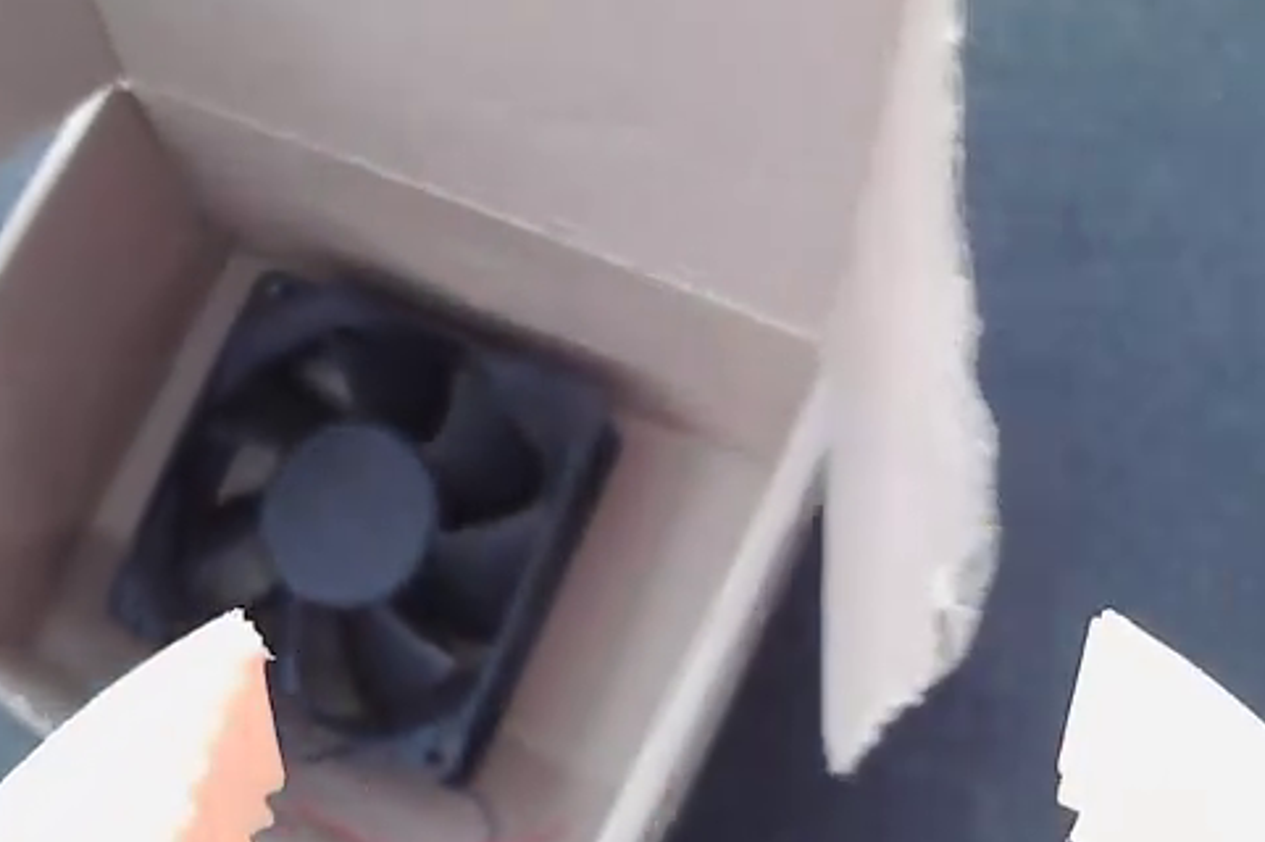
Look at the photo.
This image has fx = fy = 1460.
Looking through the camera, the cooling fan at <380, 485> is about 12.6 inches away.
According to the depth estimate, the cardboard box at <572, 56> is 8.8 inches from the camera.
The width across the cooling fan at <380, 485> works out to 3.7 inches.
